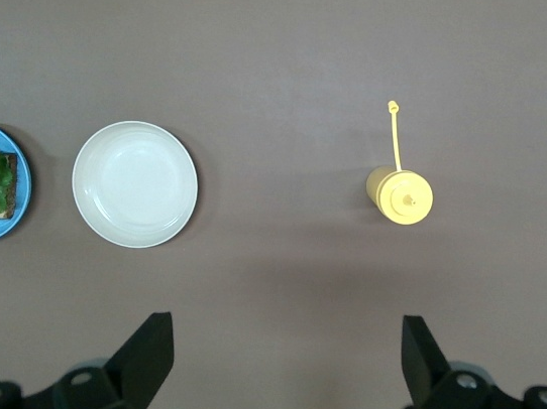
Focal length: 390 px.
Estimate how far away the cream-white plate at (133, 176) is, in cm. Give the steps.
True size ~ 19.8 cm
Opposite edges: (135, 121), (135, 247)
Size in the image = 247 - 121 = 126 px
Distance from the camera = focal length * true size / size in the image = 390 * 19.8 / 126 = 61.3 cm
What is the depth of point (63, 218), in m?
0.635
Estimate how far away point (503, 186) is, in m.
0.610
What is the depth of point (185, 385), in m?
0.654
